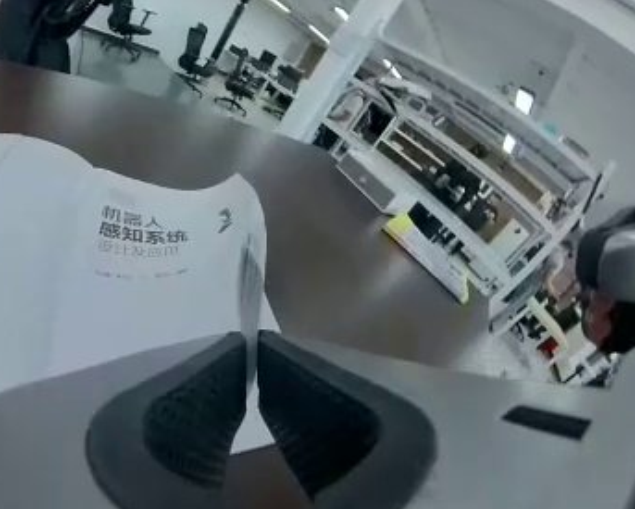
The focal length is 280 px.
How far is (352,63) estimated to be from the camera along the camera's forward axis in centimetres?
212.4

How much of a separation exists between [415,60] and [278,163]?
7.335 feet

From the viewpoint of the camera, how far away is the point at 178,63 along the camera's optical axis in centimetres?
365.7

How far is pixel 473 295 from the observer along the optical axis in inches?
30.29

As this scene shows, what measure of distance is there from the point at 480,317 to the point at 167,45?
223.78 inches

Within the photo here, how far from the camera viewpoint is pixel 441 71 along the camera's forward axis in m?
1.853

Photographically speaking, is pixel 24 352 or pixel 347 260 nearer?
pixel 24 352

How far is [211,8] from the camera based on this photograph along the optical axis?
364.9cm

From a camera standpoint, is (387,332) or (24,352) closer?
(24,352)

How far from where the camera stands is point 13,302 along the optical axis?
111 mm

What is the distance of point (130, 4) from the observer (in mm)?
2435

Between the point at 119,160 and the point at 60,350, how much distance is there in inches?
9.76

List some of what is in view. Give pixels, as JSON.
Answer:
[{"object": "thin white page", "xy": [249, 287]}]

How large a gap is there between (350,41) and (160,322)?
103.94 inches

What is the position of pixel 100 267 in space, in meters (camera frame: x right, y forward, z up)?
(-0.161, 0.173, -0.016)

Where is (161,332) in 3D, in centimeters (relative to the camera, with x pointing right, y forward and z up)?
(-10.7, 18.1, -6.0)

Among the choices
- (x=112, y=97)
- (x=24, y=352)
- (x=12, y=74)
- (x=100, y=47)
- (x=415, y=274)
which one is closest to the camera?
(x=24, y=352)

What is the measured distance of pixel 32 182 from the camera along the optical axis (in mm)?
161
